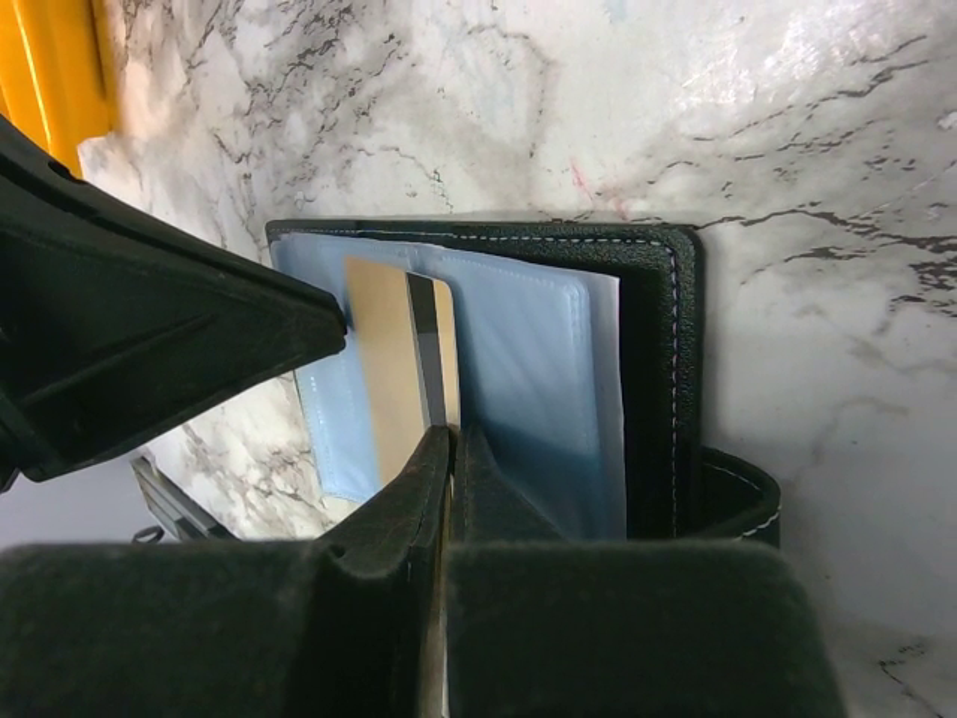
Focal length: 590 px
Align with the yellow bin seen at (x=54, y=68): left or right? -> left
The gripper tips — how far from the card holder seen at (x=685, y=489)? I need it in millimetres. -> 61mm
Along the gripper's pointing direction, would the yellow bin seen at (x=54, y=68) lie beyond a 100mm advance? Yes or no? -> yes
